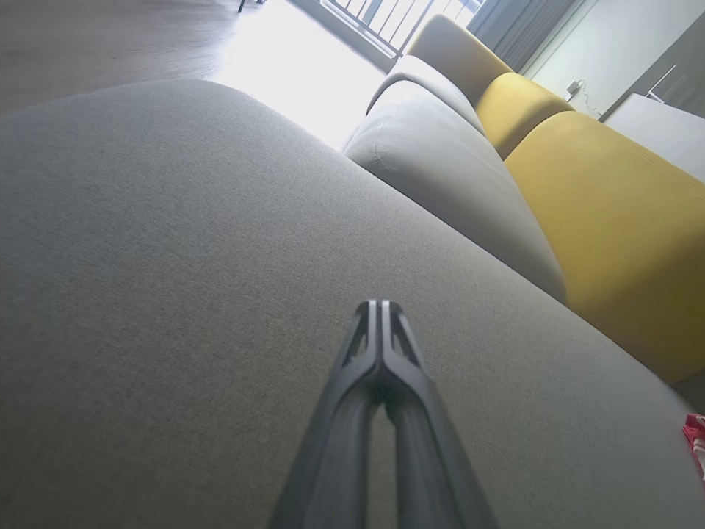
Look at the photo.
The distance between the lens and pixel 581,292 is 77.8 centimetres.
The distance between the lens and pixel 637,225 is 74.1 centimetres.
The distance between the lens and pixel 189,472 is 16.6 centimetres.
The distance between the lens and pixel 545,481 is 25.5 centimetres.
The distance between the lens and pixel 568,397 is 33.6 centimetres.
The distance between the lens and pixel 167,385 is 18.0 centimetres.
